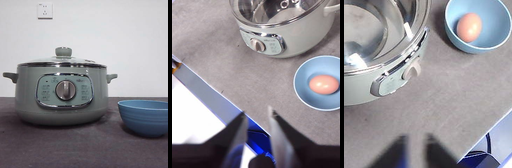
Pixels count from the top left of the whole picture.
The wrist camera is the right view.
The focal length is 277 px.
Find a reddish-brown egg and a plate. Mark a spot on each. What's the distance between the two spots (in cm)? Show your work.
Reddish-brown egg: at (469, 26), depth ≈ 48.4 cm
Plate: at (493, 7), depth ≈ 50.2 cm
Difference in the image plane ≈ 6.1 cm
Depth difference = 50.2 - 48.4 = 1.8 cm
Total distance = sqrt(difference in the image plane^2 + depth difference^2) = sqrt(6.1^2 + 1.8^2) = 6.4 cm
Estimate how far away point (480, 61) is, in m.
0.508
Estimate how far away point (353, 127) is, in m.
0.436
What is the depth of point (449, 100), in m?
0.473
